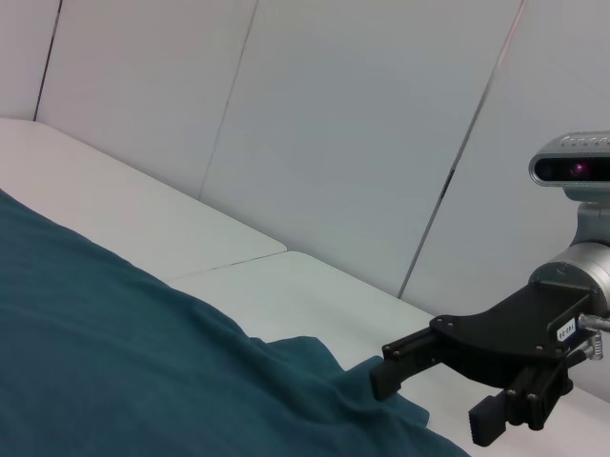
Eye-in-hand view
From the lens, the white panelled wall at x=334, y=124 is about 89 cm away.
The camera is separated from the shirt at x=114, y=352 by 46 cm.
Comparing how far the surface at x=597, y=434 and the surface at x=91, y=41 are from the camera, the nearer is the surface at x=597, y=434.
